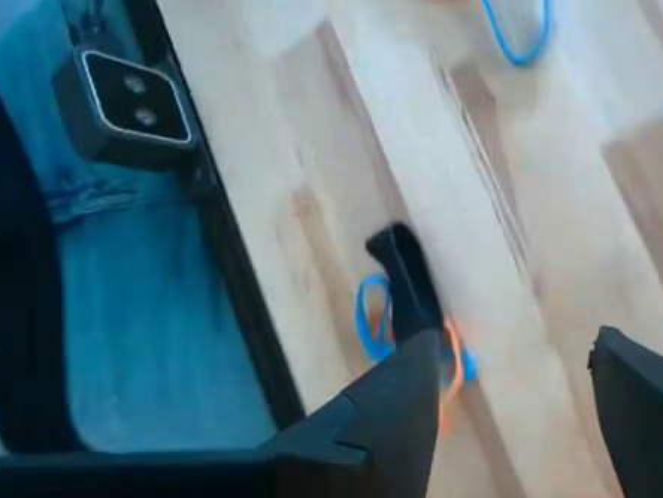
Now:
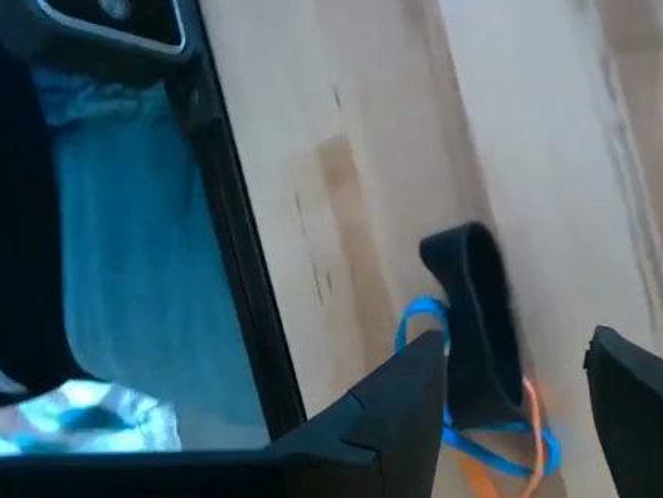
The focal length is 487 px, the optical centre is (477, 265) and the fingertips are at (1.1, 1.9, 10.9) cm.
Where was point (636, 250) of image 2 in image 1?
[501, 225]
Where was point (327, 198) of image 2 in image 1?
[300, 228]
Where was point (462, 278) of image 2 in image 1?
[395, 259]
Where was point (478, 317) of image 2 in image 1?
[408, 283]
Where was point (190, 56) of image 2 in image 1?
[194, 144]
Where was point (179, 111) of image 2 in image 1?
[184, 185]
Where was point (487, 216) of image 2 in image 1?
[405, 215]
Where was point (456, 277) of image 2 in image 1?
[391, 259]
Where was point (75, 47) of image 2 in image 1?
[125, 146]
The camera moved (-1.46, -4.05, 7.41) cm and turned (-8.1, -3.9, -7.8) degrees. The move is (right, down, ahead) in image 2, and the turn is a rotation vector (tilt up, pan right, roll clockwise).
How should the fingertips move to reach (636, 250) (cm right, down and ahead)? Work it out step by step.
Match in image 1: (501, 225)
Lens distortion: small
Corrected for the turn = (501, 225) rotated by (8.1, 3.9, 7.8) degrees = (545, 160)
Shift in x = 545 - 636 = -91 px
Pixels from centre = 545 - 477 = 68 px
Depth = (focal length * move right - pixels from centre * move ahead) / shift = (487 * (-1.46) - 68 * 7.41) / (-91) = (-711.02 - 503.88) / (-91) = -1214.9 / (-91) = 13.4 cm
Right of the camera = (x - centre x) * depth / focal length = (636 - 477) * 13.4 / 487 = 4.4 cm
Down from the camera = (y - centre y) * depth / focal length = (250 - 265) * 13.4 / 487 = -0.4 cm
From the fingertips = (right, down, depth) - fingertips = (4.4, -0.4, 13.4) - (1.1, 1.9, 10.9) = (3.3, -2.3, 2.5) cm
Between the fingers? no
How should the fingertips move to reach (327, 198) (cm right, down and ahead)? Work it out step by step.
Match in image 1: (300, 228)
Lens distortion: small
Corrected for the turn = (300, 228) rotated by (8.1, 3.9, 7.8) degrees = (344, 138)
Shift in y = 138 - 198 = -60 px
Pixels from centre = 138 - 265 = -127 px
Depth = (focal length * move down - pixels from centre * move ahead) / shift = (487 * (-4.05) - (-127) * 7.41) / (-60) = (-1972.35 - (-941.07)) / (-60) = -1031.28 / (-60) = 17.2 cm
Right of the camera = (x - centre x) * depth / focal length = (327 - 477) * 17.2 / 487 = -5.3 cm
Down from the camera = (y - centre y) * depth / focal length = (198 - 265) * 17.2 / 487 = -2.4 cm
From the fingertips = (right, down, depth) - fingertips = (-5.3, -2.4, 17.2) - (1.1, 1.9, 10.9) = (-6.4, -4.3, 6.3) cm
Between the fingers? no
